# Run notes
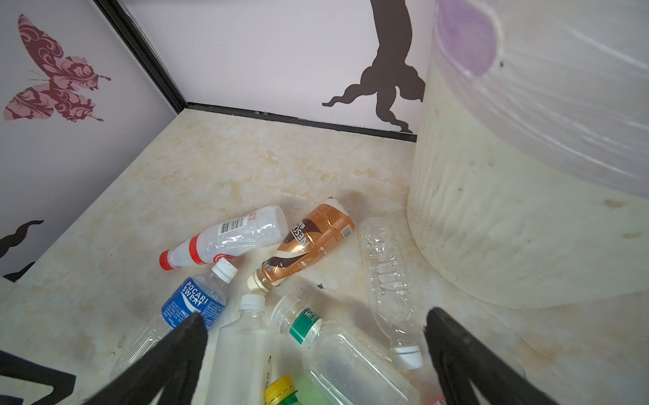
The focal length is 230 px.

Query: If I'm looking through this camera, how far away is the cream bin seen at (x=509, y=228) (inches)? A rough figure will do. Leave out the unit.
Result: 6
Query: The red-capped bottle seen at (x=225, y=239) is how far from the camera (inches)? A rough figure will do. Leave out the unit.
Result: 13
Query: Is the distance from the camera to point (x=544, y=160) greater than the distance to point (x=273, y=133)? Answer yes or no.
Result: No
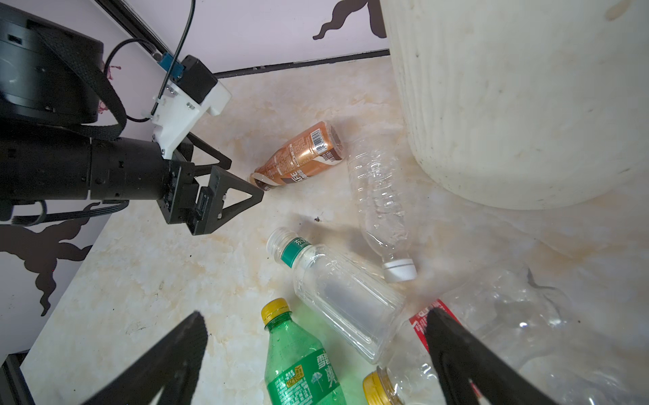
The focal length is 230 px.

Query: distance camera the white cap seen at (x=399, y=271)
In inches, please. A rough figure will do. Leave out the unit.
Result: 9
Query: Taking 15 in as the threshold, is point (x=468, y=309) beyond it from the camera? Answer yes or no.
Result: No
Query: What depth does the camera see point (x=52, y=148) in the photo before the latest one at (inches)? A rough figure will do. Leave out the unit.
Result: 19
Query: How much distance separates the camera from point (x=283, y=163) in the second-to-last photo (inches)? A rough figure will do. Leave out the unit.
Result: 18
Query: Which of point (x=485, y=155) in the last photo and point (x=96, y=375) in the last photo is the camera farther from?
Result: point (x=96, y=375) in the last photo
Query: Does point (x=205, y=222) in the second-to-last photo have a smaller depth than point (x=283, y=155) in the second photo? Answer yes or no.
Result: No
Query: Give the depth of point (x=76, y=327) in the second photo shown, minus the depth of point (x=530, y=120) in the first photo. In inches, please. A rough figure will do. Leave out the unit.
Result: 13
